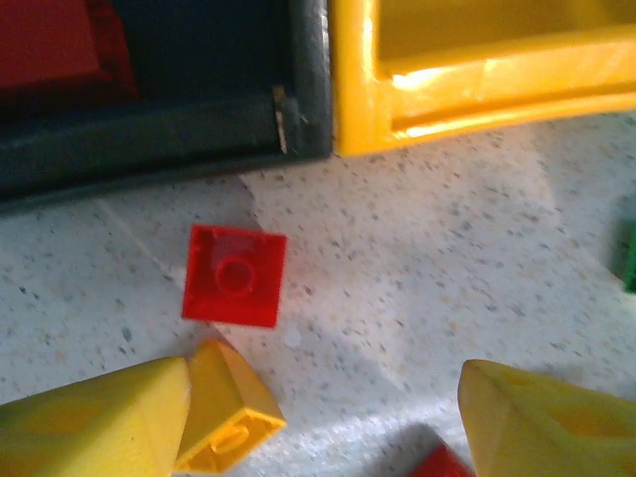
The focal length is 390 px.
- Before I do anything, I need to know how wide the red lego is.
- approx. 3.1 cm
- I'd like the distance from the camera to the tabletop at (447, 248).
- approx. 15.6 cm
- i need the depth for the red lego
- approx. 13.0 cm
